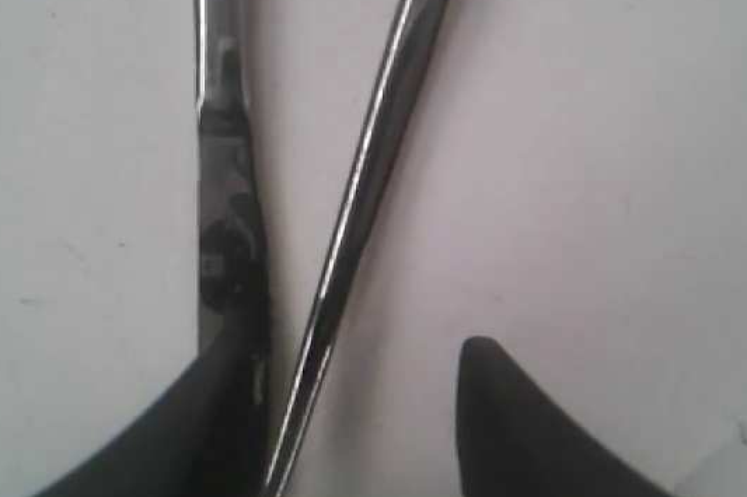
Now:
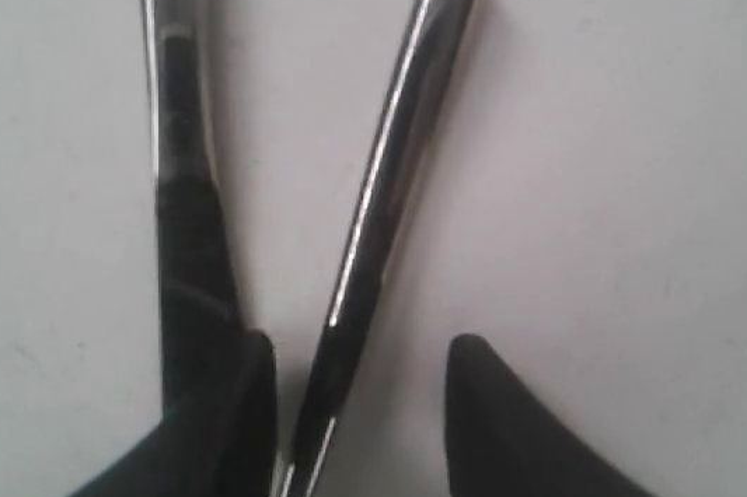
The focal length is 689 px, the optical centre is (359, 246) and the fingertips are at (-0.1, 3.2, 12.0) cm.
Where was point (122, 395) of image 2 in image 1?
[162, 292]
